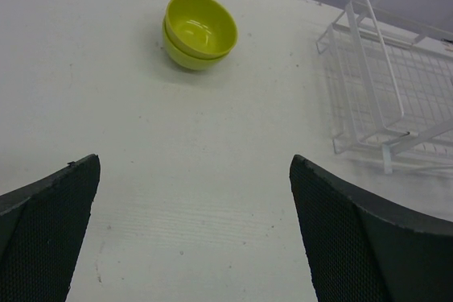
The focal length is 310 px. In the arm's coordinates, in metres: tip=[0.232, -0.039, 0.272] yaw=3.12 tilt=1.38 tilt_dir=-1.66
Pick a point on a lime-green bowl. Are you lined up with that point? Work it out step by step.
Lime-green bowl: pixel (200, 27)
Where the gripper would land if it went straight down: (129, 254)
Error right in the picture ≈ 0.068 m
Error up in the picture ≈ 0.343 m
Picture right, in the arm's axes = (cos(yaw), sin(yaw)) = (cos(3.12), sin(3.12)) = (-1.000, 0.022)
Picture up, in the arm's axes = (-sin(yaw), cos(yaw)) = (-0.022, -1.000)
Move = error right * picture right + error up * picture up = 0.068 * (-1.000, 0.022) + 0.343 * (-0.022, -1.000) = (-0.076, -0.342) m
Target = tip + move = (0.232, -0.039) + (-0.076, -0.342) = (0.156, -0.381) m
Distance to move = sqrt((-0.076)^2 + (-0.342)^2) = 0.350 m
Lined up (within 0.02 m)? 0.350 >= 0.02, so no
